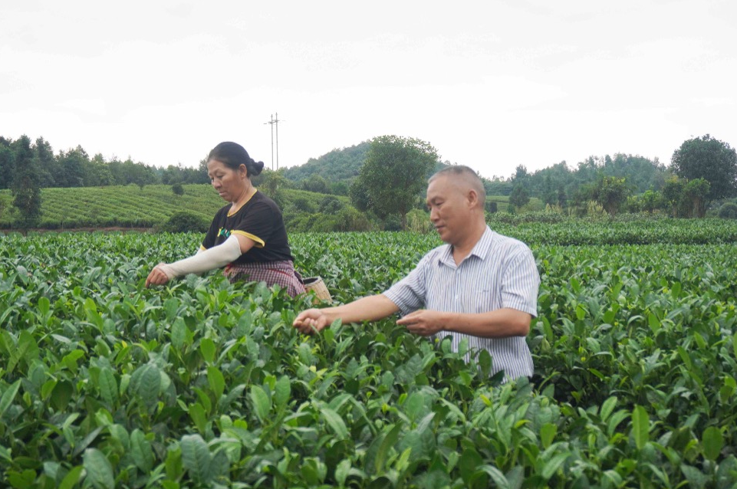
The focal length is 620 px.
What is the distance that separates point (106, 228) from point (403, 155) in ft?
111

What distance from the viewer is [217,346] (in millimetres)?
2600

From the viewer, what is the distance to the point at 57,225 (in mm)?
64313

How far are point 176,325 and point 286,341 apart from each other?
1.88 feet

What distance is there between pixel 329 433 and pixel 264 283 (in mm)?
2305

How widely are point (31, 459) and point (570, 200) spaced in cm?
7908

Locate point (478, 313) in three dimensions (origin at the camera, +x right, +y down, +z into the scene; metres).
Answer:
(0.50, 0.32, 2.82)

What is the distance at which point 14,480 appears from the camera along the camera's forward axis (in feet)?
4.98

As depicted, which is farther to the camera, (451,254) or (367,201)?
(367,201)

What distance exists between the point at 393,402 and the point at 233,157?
2.85m

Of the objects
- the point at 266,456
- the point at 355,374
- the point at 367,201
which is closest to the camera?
the point at 266,456

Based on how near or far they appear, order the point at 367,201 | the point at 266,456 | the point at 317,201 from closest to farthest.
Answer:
1. the point at 266,456
2. the point at 367,201
3. the point at 317,201

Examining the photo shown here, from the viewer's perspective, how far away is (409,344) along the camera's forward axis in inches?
108

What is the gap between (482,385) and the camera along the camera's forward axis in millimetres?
2413

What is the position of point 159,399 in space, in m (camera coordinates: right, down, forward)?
(-0.70, 0.52, 2.06)

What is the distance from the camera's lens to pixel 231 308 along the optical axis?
3.19 meters

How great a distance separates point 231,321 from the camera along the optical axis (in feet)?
9.82

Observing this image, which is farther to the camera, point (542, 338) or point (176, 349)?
point (542, 338)

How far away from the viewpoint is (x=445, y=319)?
277 centimetres

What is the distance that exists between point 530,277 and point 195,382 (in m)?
1.54

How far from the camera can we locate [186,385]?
227 centimetres

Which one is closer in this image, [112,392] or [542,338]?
[112,392]

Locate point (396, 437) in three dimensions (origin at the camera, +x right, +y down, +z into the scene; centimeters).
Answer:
(7, 50, 162)
